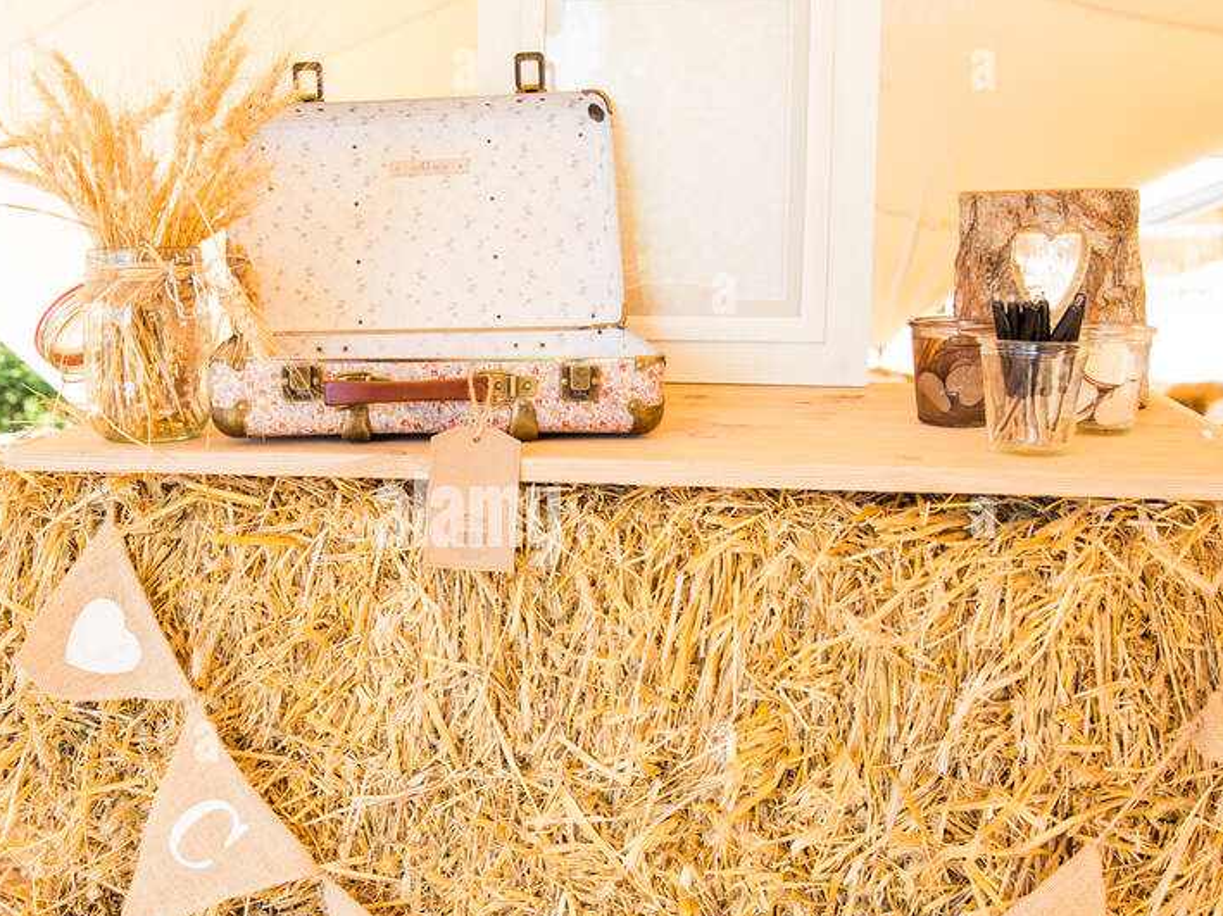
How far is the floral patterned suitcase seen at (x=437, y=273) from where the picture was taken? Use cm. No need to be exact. 158 cm
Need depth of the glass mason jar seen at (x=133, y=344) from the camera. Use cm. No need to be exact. 148 cm
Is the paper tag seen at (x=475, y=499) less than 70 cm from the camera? No
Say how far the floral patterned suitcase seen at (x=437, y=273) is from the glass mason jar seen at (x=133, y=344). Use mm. 298 mm
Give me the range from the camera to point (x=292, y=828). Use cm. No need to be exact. 152 cm
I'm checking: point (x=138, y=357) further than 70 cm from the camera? Yes
